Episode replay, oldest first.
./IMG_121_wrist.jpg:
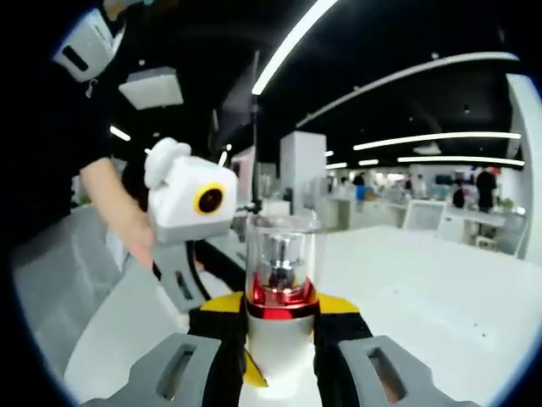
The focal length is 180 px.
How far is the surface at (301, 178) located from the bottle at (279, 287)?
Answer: 4.7m
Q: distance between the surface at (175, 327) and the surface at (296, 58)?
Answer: 3.1m
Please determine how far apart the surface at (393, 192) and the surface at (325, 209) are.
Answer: 1.7m
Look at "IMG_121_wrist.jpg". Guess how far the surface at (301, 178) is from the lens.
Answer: 4.7m
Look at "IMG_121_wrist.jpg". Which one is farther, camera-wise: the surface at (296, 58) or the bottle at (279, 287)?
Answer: The surface at (296, 58)
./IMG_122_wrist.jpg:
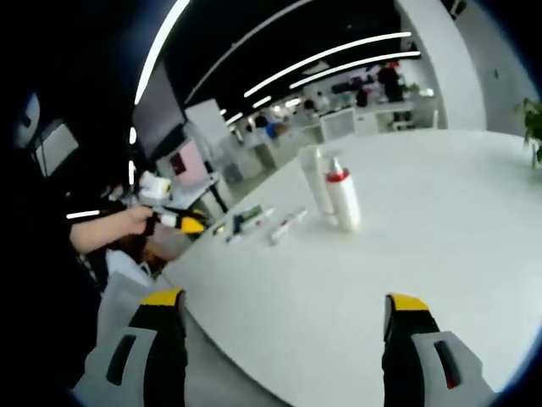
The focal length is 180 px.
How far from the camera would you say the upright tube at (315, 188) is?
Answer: 0.4m
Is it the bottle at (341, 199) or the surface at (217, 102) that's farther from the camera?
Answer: The surface at (217, 102)
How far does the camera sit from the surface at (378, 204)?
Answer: 0.4m
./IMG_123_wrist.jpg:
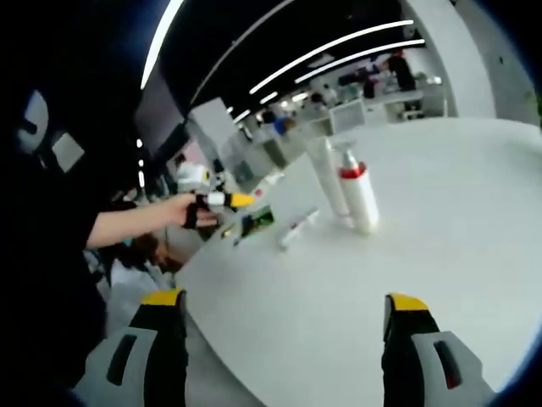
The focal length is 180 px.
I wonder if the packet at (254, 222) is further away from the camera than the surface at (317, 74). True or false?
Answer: False
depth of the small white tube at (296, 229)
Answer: 0.4m
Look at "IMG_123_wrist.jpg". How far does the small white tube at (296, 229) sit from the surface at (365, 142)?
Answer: 0.6m
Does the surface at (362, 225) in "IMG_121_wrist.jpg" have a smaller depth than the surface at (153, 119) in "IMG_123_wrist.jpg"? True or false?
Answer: False
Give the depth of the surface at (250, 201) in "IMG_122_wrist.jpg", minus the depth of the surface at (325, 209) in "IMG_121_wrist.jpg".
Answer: -3.0m
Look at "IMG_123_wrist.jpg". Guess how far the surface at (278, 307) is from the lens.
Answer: 0.3m
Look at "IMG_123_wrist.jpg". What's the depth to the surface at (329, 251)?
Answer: 0.3m
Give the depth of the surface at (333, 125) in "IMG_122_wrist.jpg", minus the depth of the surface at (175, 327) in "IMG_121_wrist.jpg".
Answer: 1.5m
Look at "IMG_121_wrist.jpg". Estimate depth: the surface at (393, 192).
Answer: 3.5m
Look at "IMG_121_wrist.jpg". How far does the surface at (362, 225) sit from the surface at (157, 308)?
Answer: 2.9m
